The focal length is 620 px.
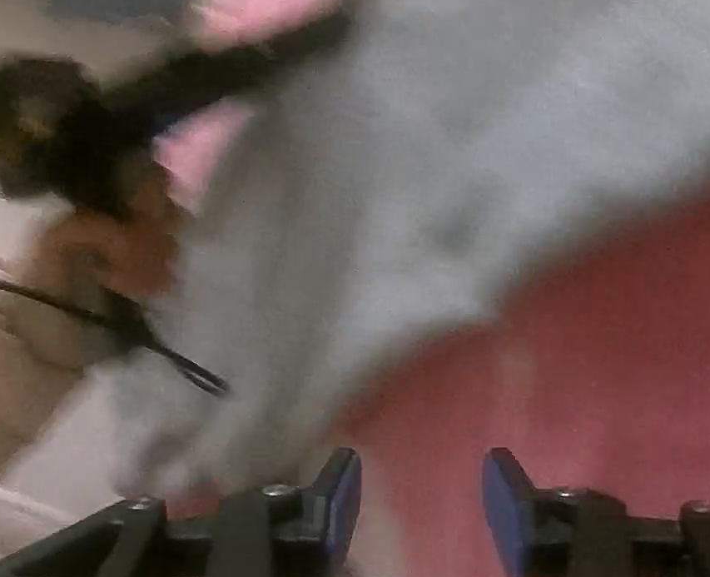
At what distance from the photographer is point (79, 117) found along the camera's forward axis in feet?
0.864

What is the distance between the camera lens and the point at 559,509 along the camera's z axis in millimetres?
88

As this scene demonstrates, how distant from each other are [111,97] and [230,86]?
5.8 cm

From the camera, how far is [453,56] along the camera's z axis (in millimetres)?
190

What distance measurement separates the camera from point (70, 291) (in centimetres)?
33.3

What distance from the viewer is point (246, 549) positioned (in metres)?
0.075

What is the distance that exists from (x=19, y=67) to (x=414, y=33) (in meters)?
0.183

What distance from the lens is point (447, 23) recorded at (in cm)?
19.3

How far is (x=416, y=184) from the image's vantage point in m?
0.205

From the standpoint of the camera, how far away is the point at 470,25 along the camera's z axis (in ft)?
0.599

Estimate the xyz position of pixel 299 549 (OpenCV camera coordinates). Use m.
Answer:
(-0.009, 0.038, 0.084)

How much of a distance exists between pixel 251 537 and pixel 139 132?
0.813 ft

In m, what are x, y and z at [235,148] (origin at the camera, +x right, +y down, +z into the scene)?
(-0.069, -0.080, 0.343)

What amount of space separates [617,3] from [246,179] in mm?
233

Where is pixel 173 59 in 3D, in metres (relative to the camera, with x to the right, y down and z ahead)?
(-0.087, -0.109, 0.270)

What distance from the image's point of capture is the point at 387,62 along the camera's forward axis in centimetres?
22.5
